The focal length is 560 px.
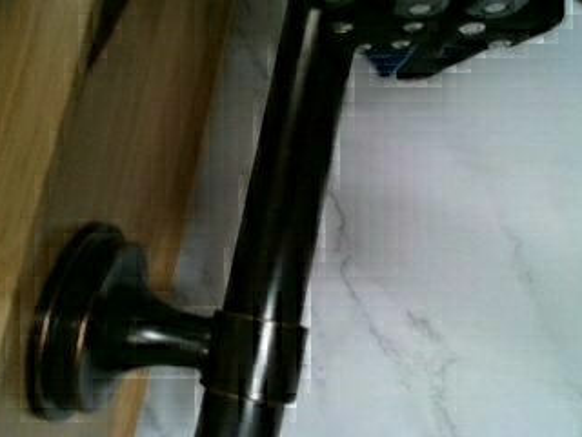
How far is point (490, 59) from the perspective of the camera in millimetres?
254

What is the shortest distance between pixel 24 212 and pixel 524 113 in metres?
0.212

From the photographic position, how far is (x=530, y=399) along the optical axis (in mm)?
227

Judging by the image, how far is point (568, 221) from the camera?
23.9 cm

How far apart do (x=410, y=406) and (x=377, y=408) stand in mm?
13

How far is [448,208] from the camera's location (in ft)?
0.788

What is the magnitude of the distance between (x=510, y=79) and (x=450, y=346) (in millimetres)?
120

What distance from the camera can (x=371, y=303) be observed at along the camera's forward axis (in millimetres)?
234

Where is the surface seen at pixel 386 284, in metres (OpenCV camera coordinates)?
(0.040, 0.028, 0.235)

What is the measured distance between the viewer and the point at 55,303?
0.411 ft

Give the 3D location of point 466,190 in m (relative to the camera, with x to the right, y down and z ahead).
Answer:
(0.075, -0.012, 0.241)

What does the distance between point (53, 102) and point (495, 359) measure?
0.632 ft

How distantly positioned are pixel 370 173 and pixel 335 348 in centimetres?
7.6

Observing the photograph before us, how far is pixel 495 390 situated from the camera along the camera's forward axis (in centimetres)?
22.8

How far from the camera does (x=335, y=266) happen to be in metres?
0.237

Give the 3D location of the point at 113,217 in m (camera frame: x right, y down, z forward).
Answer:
(-0.050, 0.000, 0.158)

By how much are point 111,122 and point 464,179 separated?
0.156 metres

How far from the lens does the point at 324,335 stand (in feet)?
0.764
